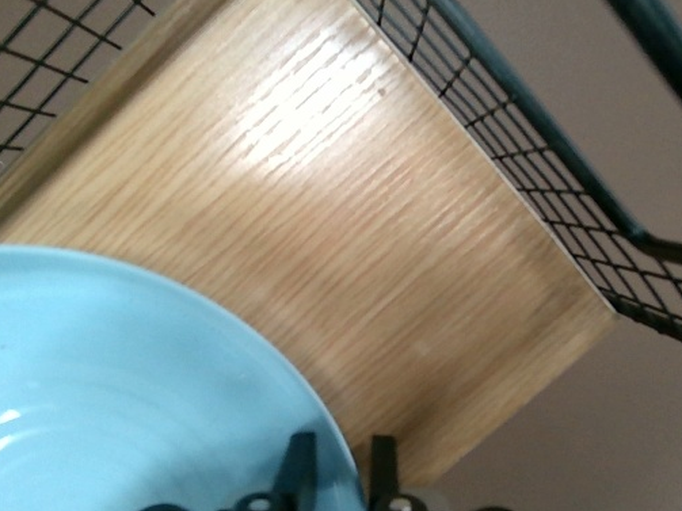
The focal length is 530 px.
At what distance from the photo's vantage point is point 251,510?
0.115 meters

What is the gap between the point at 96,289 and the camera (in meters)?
0.148

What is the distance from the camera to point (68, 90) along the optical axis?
0.308 meters

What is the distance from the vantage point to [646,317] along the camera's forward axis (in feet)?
0.456

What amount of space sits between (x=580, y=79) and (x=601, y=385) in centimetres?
18.8

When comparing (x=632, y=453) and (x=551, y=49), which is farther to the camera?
(x=632, y=453)

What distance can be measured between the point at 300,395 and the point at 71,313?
67 mm

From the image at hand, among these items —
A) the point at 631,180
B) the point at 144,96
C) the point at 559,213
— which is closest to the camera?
the point at 144,96

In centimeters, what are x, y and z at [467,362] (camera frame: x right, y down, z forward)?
(3.8, 3.2, 15.4)

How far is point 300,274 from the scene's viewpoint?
153 millimetres

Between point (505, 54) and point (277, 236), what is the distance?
213 millimetres

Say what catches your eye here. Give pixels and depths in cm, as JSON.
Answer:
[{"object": "plate", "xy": [106, 397], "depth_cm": 15.2}]

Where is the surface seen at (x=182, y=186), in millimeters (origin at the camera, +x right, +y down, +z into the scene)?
(-44, -19, 152)

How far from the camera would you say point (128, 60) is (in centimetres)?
14.8

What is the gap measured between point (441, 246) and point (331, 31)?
0.066m

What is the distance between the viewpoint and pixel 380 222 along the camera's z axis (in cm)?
15.0

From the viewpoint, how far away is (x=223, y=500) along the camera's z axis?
154mm

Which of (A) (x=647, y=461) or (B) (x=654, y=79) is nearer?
(B) (x=654, y=79)
